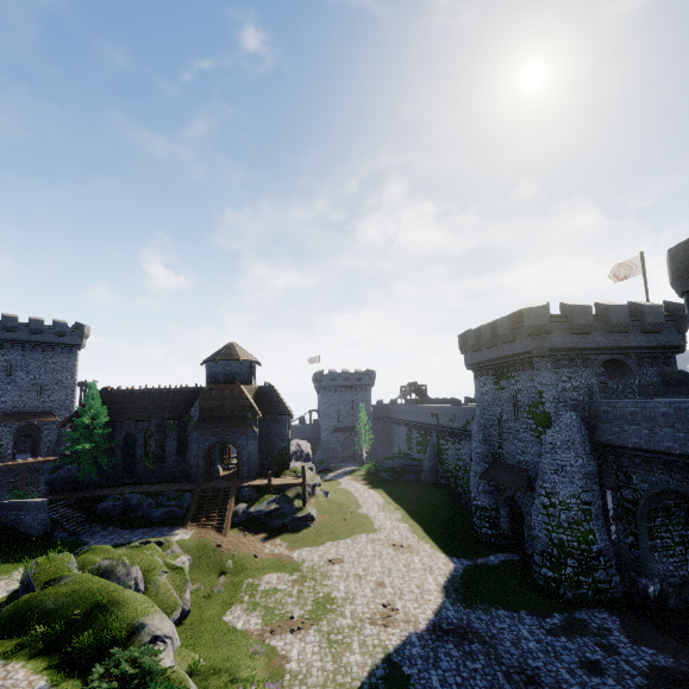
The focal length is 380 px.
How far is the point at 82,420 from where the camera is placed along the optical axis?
34.1 meters

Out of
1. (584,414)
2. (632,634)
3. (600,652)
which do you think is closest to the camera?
(600,652)

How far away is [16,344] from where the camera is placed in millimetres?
46486

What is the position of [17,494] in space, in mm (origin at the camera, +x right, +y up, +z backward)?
(-28807, -13350, -33303)

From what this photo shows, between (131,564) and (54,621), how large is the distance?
23.2ft

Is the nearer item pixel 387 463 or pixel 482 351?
pixel 482 351

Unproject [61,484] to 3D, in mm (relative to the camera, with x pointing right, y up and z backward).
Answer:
(-24837, -12465, -33190)

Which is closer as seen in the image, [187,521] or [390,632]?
[390,632]

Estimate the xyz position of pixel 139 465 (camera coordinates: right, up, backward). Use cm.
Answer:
(-2026, -1219, -3750)

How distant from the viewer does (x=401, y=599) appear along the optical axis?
2103 cm

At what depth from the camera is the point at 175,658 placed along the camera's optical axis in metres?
15.4

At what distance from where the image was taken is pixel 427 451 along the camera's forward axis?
52.2m

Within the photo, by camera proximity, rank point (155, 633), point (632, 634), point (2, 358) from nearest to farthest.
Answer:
point (155, 633), point (632, 634), point (2, 358)

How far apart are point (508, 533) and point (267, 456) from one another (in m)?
23.2

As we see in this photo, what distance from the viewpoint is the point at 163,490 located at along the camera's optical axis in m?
32.2

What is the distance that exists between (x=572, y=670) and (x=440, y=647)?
17.6 ft

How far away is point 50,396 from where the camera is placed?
4846cm

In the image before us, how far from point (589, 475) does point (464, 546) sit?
11.3m

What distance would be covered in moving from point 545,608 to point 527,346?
14925 millimetres

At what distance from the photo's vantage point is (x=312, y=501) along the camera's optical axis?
3693 centimetres

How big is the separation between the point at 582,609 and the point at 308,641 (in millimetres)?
14616

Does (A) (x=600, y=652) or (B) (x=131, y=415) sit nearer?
(A) (x=600, y=652)

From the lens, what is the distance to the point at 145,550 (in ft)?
76.7
